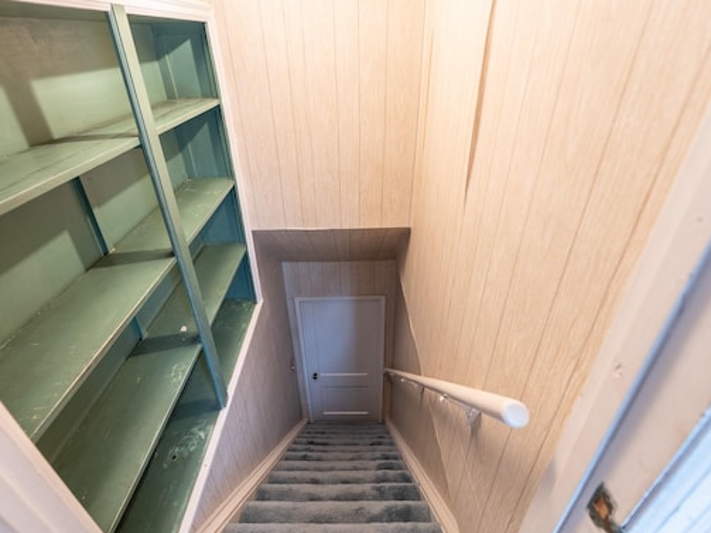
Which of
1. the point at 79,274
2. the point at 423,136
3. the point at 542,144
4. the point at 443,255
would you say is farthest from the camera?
the point at 423,136

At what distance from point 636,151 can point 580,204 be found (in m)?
0.15

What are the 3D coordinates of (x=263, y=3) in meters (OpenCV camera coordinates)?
(-0.46, -1.32, 1.89)

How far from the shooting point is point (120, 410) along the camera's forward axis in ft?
4.29

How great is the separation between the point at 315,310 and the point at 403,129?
7.01ft

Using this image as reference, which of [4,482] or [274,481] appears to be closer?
[4,482]

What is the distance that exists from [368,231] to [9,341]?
2001 millimetres

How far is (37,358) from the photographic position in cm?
93

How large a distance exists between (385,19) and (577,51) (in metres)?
1.56

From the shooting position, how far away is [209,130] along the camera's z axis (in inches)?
80.5

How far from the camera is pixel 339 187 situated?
7.99 feet

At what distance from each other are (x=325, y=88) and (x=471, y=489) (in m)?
2.00

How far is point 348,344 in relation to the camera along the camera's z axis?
4.01m

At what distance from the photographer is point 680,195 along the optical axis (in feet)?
1.39

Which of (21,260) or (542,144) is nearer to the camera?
(542,144)

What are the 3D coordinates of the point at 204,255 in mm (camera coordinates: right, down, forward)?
(-917, -68, 2256)

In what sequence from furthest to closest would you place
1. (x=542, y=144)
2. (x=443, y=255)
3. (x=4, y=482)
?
(x=443, y=255) > (x=542, y=144) > (x=4, y=482)

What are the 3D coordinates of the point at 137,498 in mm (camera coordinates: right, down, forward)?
(-809, 859, 1372)

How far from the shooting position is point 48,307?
1.11m

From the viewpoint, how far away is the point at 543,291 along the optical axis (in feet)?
2.63

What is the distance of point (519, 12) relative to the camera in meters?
0.90

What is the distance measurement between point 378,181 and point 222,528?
2.01 meters

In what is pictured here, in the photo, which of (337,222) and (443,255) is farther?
(337,222)
